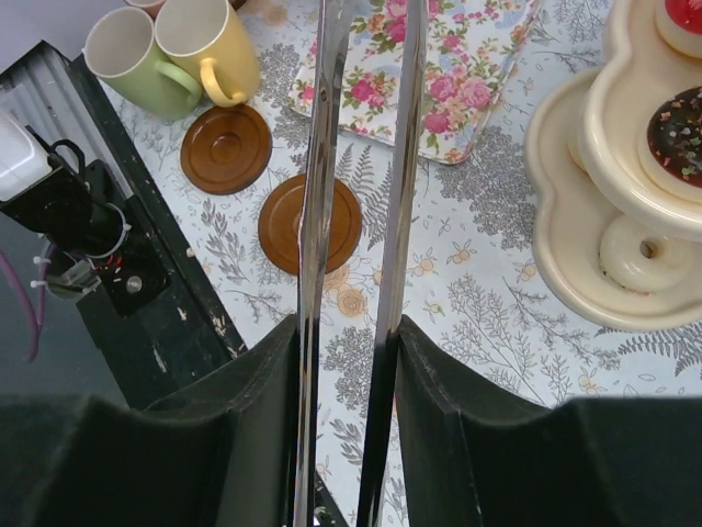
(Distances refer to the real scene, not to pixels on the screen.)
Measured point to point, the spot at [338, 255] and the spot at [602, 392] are 265 millimetres apart.
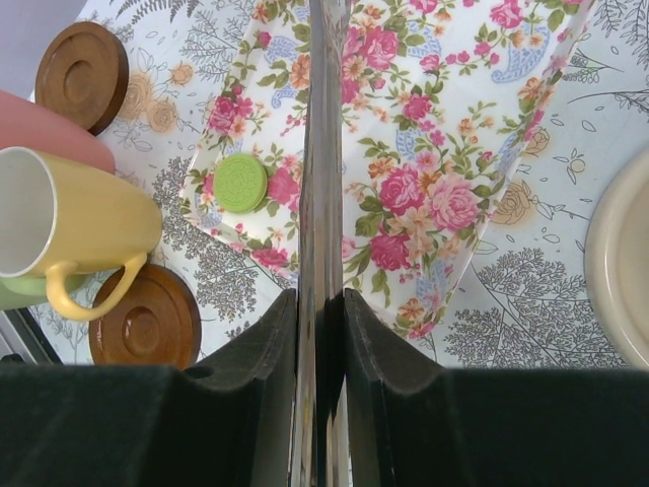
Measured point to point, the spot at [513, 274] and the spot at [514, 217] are 34 millimetres apart.
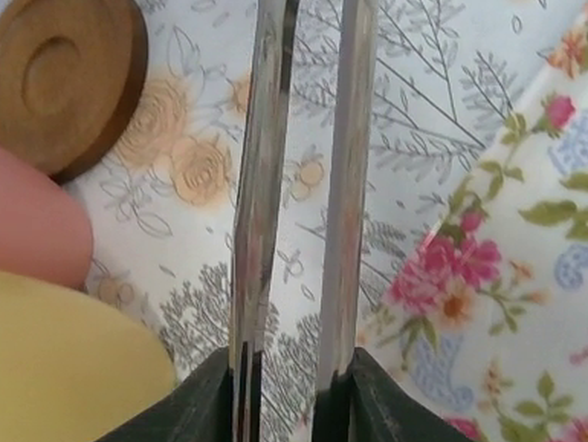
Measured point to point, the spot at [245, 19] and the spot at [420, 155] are 104 millimetres apart.
